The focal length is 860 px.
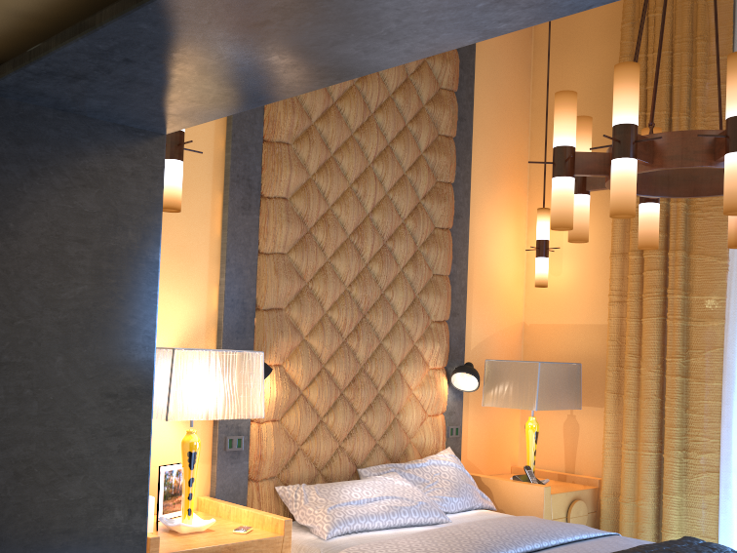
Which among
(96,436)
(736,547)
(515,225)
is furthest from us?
(515,225)

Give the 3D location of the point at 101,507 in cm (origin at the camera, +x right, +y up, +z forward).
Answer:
(-80, -69, 256)

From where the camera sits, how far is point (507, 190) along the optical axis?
19.9 ft

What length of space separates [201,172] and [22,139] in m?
1.89

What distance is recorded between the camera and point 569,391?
214 inches

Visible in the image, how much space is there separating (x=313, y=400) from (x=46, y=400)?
232 centimetres

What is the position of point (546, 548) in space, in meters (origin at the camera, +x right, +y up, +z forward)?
(0.85, -1.30, 4.08)

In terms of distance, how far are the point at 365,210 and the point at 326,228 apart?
35 cm

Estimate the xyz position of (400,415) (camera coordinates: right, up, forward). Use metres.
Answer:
(0.19, -0.84, 5.14)

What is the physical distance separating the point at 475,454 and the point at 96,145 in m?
3.83

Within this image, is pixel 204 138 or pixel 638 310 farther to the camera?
pixel 638 310

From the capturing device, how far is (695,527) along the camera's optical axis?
4.98 m

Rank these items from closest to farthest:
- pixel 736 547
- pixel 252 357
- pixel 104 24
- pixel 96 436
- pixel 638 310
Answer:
1. pixel 104 24
2. pixel 96 436
3. pixel 252 357
4. pixel 736 547
5. pixel 638 310

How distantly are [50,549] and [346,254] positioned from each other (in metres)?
2.70

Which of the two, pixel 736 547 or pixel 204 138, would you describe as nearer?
pixel 204 138

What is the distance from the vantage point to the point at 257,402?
3.79 metres

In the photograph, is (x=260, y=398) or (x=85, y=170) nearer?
(x=85, y=170)

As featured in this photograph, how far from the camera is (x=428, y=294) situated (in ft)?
17.5

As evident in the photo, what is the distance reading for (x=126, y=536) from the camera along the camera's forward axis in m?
2.61

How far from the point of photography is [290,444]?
453cm

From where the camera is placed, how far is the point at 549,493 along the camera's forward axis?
5.12 m

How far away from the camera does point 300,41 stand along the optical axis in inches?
74.6

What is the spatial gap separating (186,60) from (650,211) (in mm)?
2429
